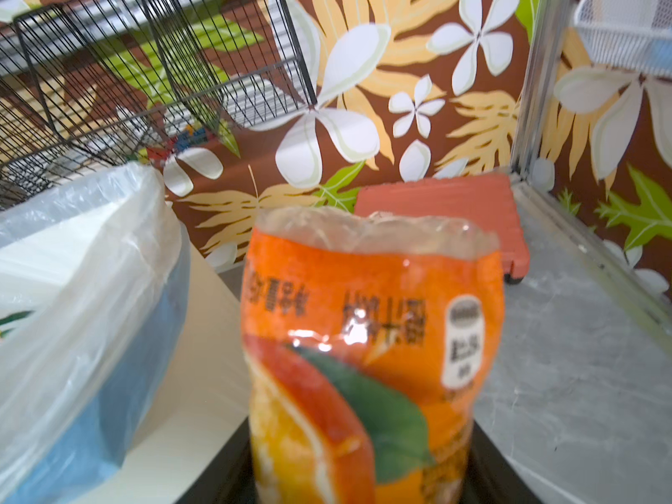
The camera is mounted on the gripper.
From the viewpoint of this photo, the spot at 394,19 is 0.383 m away.
The depth of the spot at 30,76 is 0.373 m.
The direct distance between the spot at 145,106 and the spot at 396,28 works out to 0.366 m.
The range from the camera to the spot at 145,106 is 0.414 m.
The camera is separated from the spot at 396,28 by 0.391 m.
The photo places the spot at 213,190 at a depth of 0.517 m.
